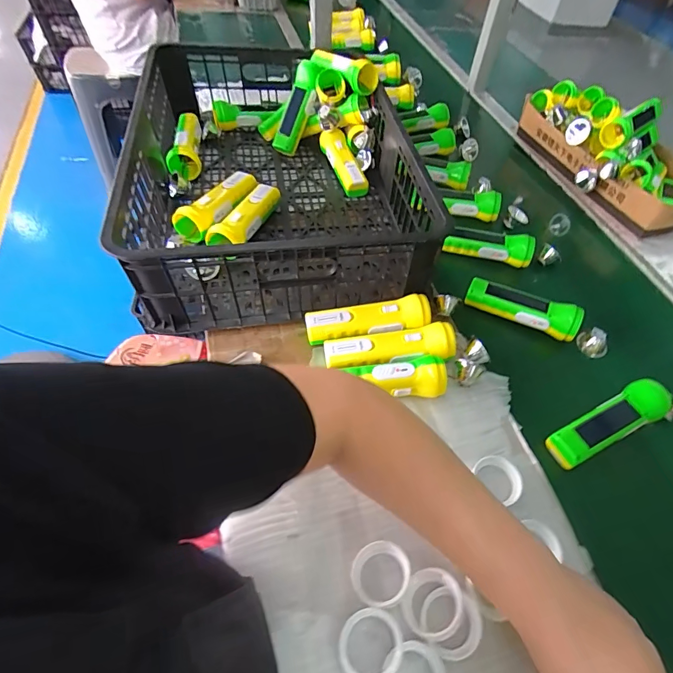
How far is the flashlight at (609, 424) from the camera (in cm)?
48.1
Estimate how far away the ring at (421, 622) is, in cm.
36.0
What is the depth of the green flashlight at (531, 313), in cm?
58.5
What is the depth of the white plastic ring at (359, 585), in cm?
37.6
